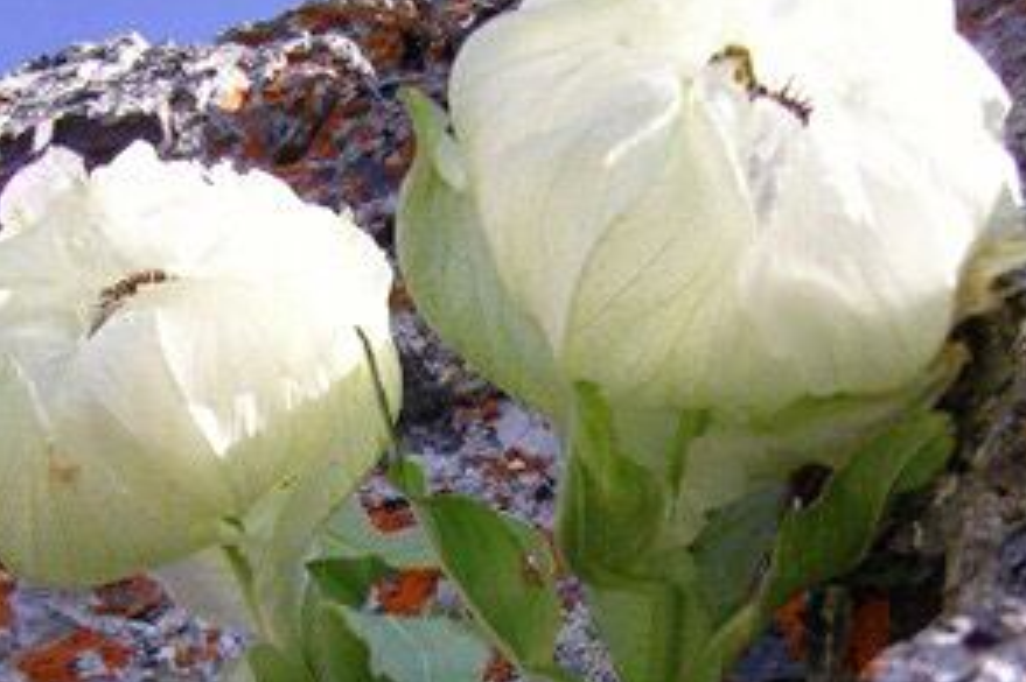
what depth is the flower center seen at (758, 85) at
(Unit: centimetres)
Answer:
41.2
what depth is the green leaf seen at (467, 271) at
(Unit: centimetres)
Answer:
46.8
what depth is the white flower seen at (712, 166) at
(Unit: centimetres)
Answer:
39.4
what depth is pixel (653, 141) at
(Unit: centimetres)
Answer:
39.6
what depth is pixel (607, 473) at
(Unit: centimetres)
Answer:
42.2
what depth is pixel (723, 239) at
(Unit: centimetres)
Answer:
39.5
